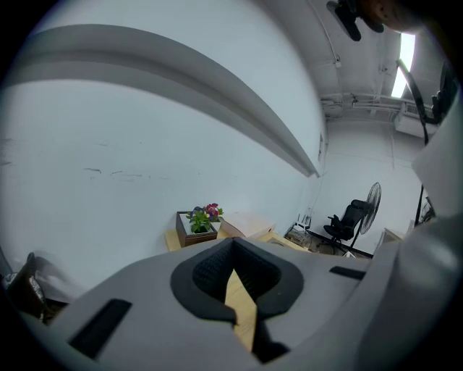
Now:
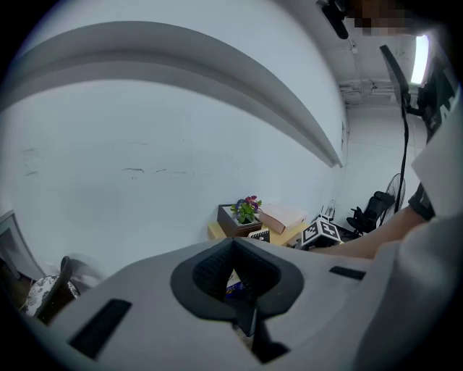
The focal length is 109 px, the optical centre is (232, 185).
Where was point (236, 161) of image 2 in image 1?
[196, 167]
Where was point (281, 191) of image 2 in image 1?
[251, 200]
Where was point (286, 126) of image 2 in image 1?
[257, 134]
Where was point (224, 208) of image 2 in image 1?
[181, 215]
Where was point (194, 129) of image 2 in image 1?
[152, 132]
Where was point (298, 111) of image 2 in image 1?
[269, 120]
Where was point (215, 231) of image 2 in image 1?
[169, 239]
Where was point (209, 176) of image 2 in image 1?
[166, 181]
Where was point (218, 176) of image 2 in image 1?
[176, 181]
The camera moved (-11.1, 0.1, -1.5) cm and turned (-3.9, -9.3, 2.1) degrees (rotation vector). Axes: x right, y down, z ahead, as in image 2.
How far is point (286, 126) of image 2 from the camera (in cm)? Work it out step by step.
Same point in image 1: (257, 134)
Lens distortion: too large to triangulate
Depth by eye ≈ 68.4 cm
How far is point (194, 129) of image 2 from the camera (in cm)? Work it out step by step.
Same point in image 1: (152, 132)
Lens distortion: too large to triangulate
Depth by eye ≈ 40.2 cm
